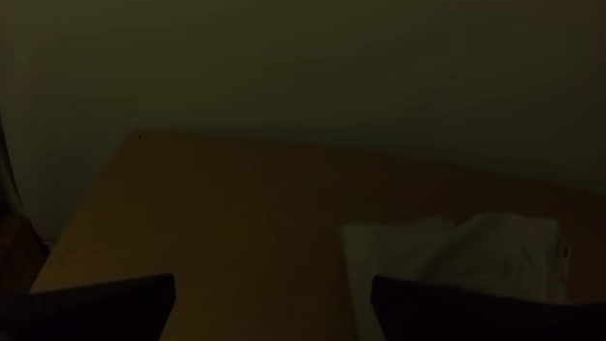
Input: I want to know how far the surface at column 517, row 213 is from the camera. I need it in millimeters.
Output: 533
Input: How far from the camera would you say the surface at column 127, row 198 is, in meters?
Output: 0.413
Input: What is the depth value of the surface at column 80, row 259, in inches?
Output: 12.2
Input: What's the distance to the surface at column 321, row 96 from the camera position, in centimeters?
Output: 56.4
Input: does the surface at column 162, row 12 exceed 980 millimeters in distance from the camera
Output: No.
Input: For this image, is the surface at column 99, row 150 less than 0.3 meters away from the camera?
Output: No.
